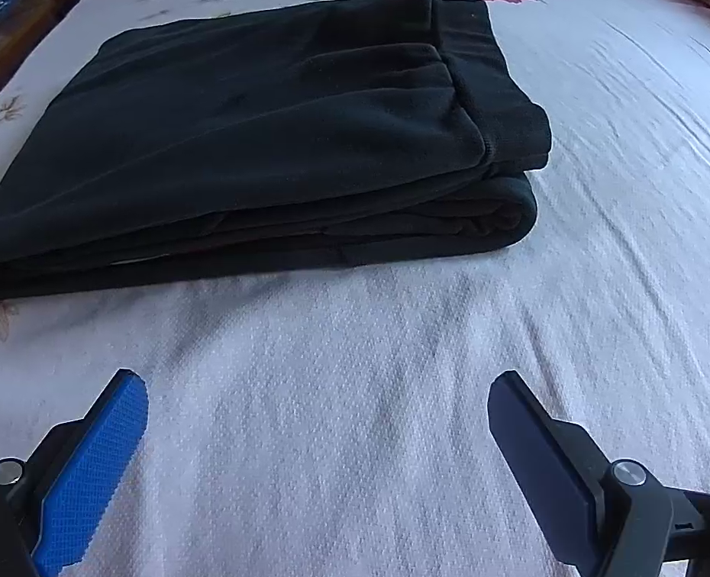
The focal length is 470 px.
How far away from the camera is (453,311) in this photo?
193 millimetres

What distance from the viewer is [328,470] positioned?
15.8cm

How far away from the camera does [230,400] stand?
0.567ft

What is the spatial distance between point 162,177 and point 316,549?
0.154 metres

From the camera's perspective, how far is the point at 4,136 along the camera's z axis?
315 millimetres

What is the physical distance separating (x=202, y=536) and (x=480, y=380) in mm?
117

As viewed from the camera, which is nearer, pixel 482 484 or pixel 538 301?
pixel 482 484

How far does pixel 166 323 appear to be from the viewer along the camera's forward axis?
194mm

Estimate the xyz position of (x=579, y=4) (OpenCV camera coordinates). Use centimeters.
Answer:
(27.5, -32.8, 44.2)

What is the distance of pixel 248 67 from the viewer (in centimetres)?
25.4

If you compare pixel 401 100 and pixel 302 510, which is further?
pixel 401 100

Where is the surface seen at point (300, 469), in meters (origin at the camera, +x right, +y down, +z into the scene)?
(-0.018, 0.064, 0.157)

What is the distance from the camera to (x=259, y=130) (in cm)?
19.0

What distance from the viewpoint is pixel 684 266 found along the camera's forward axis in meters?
0.201

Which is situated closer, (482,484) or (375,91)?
(482,484)

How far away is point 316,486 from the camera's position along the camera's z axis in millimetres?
154

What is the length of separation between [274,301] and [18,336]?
0.436ft

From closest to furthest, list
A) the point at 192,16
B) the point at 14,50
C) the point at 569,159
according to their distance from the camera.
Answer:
the point at 569,159, the point at 192,16, the point at 14,50

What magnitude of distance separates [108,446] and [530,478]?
0.093 meters

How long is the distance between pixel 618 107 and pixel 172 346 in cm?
33.0

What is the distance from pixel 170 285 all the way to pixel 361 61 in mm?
150

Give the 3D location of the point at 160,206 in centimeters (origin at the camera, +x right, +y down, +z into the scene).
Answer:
(-7.6, -3.2, 17.2)

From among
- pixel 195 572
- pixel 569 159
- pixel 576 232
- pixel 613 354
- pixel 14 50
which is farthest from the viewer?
pixel 14 50
